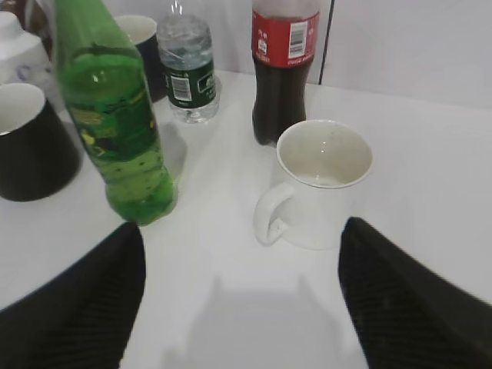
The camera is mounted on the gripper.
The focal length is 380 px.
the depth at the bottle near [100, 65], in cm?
The depth is 23.0 centimetres.
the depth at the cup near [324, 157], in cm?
The depth is 33.3 centimetres.
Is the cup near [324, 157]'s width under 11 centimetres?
Yep
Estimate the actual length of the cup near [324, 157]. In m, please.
It measures roughly 0.107 metres.
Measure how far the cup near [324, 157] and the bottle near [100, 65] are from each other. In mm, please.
They're about 194 millimetres apart.
